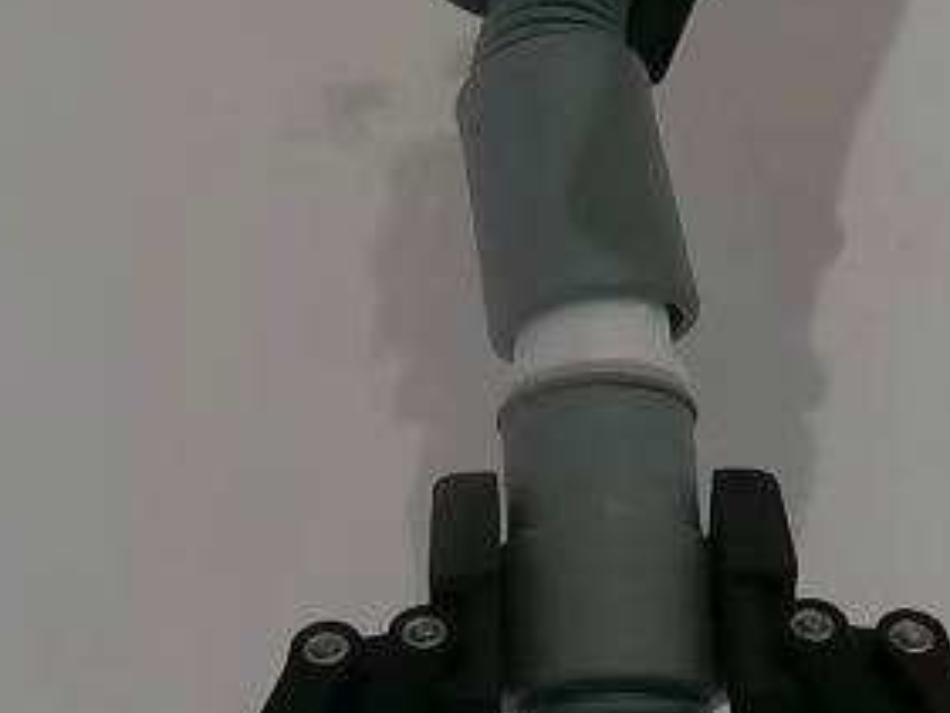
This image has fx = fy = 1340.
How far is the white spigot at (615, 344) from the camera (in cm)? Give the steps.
Actual size ≈ 2.0 cm
Opposite edges: (515, 344), (671, 344)
Size in the image = 671 − 515 = 156 px
Distance from the camera = focal length × actual size ÷ size in the image = 1340 × 2.0 ÷ 156 = 17.2 cm
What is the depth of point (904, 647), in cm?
15.0
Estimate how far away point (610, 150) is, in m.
0.173
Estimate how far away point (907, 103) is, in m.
0.289
